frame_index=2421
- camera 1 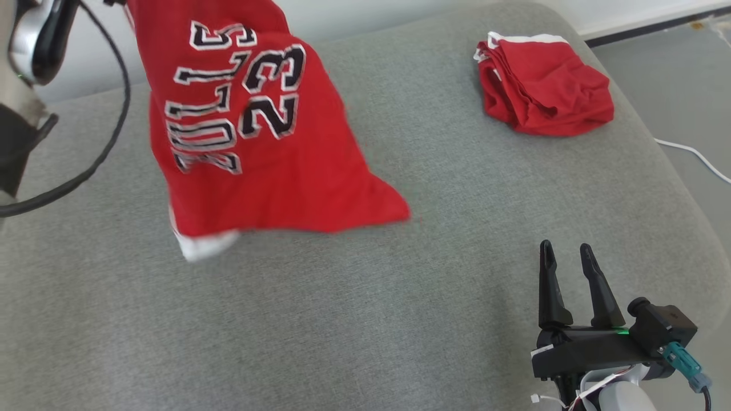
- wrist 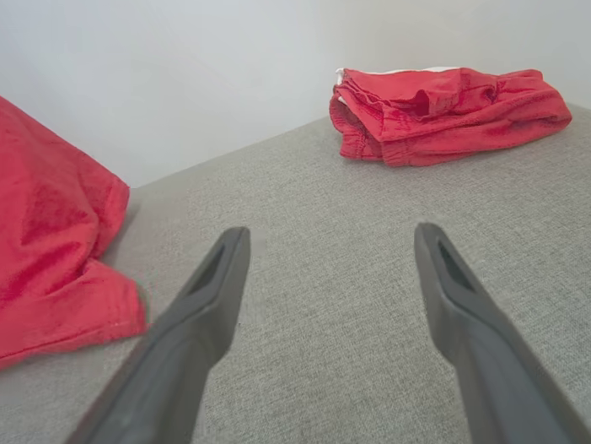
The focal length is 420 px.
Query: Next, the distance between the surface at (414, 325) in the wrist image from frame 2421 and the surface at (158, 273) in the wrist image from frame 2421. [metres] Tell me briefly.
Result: Around 0.175 metres, point to point.
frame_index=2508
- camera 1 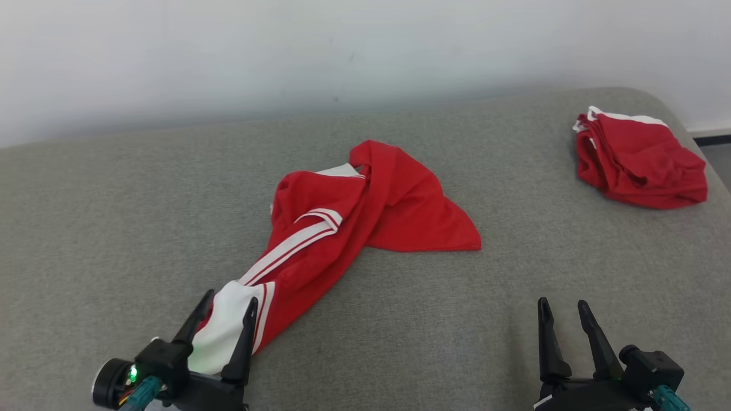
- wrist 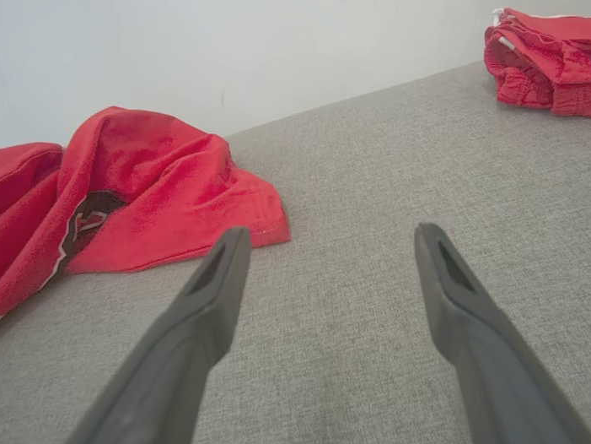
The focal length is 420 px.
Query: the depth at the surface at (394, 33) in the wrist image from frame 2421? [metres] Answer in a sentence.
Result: The camera is 0.596 metres from the surface at (394, 33) in the wrist image from frame 2421.
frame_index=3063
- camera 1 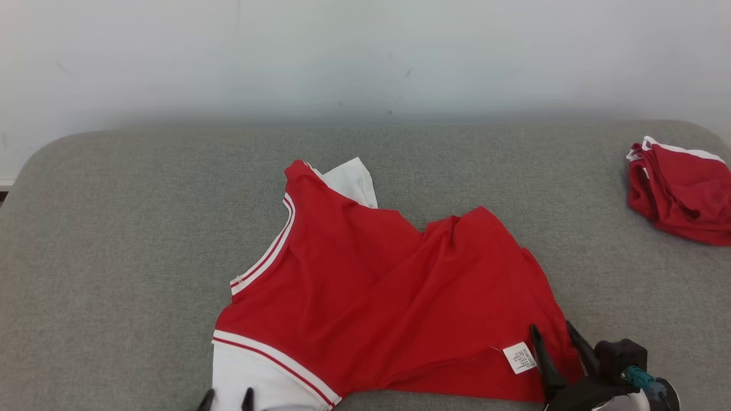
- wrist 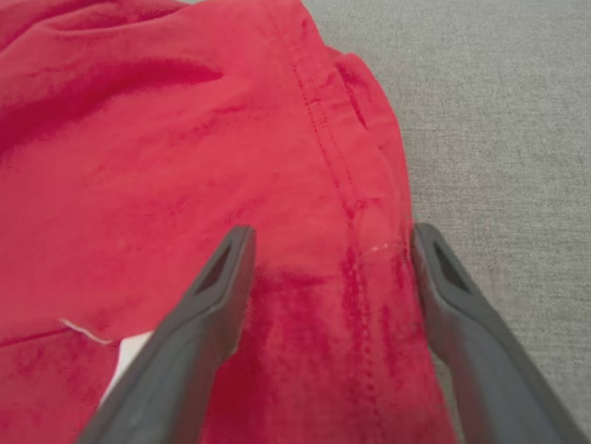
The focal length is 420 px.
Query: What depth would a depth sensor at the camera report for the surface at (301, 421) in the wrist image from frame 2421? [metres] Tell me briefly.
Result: Around 0.172 metres.
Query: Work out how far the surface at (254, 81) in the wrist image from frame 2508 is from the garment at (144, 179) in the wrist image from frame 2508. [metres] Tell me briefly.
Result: Around 0.360 metres, point to point.
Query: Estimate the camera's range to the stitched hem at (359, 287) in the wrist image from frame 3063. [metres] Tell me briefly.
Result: Somewhere near 0.115 metres.
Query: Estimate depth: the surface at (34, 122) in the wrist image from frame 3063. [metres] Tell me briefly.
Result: Roughly 0.179 metres.
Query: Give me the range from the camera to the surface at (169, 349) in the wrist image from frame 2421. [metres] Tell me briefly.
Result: 0.072 metres.
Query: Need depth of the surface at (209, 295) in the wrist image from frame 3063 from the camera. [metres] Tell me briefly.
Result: Roughly 0.088 metres from the viewpoint.
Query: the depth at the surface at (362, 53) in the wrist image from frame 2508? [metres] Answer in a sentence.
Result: The surface at (362, 53) in the wrist image from frame 2508 sits about 0.579 metres away.
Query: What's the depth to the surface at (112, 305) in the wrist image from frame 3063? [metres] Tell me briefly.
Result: 0.132 metres or so.
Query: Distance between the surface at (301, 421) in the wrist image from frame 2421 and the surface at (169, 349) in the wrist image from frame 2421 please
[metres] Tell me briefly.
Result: Estimated: 0.120 metres.
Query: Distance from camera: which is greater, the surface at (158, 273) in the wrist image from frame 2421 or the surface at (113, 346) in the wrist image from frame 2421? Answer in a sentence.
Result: The surface at (158, 273) in the wrist image from frame 2421 sits farther back.
